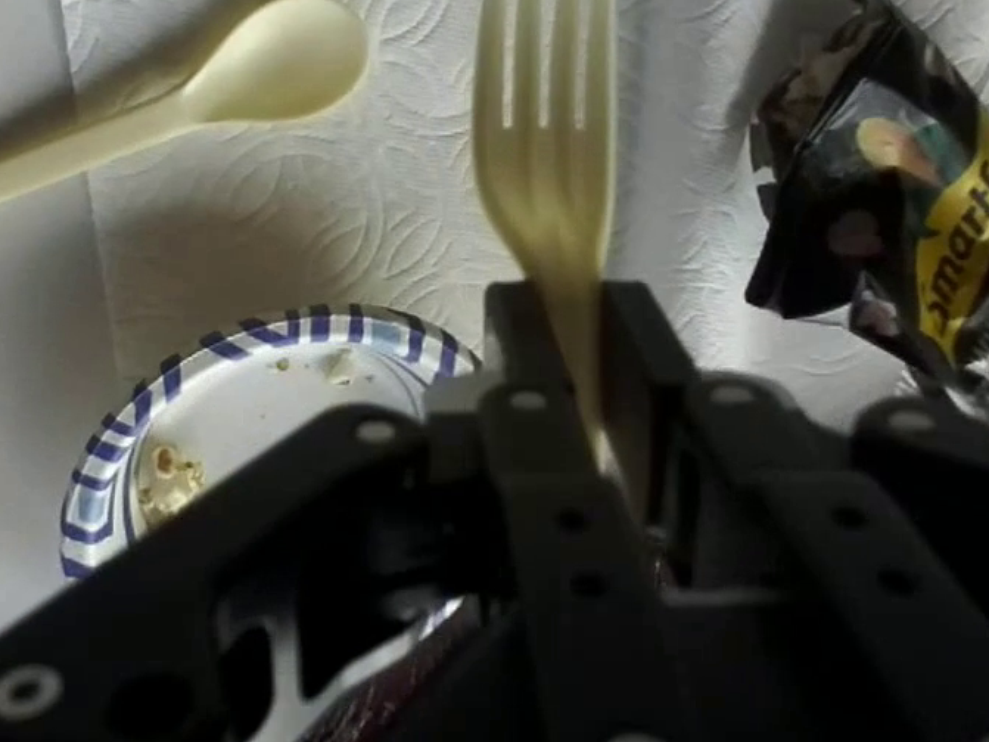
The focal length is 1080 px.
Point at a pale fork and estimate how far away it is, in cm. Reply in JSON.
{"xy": [544, 133], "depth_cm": 17.3}
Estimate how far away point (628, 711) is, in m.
0.07
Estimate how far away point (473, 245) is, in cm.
36.0
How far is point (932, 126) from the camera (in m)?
0.34
